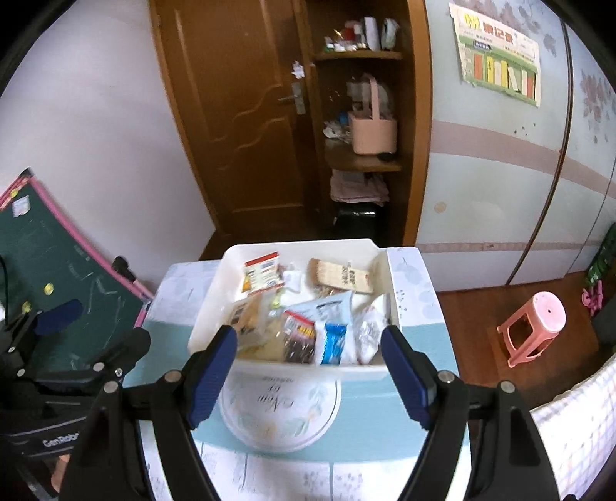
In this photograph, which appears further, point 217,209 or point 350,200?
point 217,209

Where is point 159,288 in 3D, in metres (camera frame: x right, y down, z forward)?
(-0.396, 0.064, 0.534)

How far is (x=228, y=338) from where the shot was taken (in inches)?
4.14

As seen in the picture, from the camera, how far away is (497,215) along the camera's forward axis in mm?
767

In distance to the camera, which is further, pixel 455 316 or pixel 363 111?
pixel 455 316

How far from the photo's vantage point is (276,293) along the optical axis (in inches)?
16.37

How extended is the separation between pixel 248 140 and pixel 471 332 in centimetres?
165.5

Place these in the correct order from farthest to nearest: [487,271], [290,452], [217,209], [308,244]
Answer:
[217,209]
[487,271]
[308,244]
[290,452]

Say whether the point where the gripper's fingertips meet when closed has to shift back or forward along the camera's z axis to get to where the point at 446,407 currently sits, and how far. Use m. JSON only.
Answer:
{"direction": "back", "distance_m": 0.073}

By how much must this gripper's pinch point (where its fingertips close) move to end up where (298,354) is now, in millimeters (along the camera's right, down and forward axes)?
(-15, 91, 187)

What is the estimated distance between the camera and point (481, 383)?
2.537 ft

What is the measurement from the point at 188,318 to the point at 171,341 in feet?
0.214

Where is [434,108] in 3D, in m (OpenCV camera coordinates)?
(0.387, -0.483, 0.530)

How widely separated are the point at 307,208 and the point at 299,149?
42.8 centimetres

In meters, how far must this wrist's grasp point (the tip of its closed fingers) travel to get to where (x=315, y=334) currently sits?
0.213

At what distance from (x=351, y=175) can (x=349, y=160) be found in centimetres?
35.0

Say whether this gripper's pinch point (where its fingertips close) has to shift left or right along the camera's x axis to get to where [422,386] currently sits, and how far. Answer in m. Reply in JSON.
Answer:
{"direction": "right", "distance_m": 0.040}

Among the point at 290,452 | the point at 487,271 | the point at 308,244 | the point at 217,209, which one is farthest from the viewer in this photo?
the point at 217,209

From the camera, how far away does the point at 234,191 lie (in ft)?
4.985

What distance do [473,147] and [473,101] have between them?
173 mm

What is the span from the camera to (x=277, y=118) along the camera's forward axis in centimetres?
115.0

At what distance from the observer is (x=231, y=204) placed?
5.250ft

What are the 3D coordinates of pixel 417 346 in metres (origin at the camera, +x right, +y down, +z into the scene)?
(0.185, 0.138, 0.352)

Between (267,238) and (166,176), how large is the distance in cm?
82.8

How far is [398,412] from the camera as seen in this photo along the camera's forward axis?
0.282 meters

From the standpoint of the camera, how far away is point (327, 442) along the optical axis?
0.268 metres

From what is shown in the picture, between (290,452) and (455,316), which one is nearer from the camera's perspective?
(290,452)
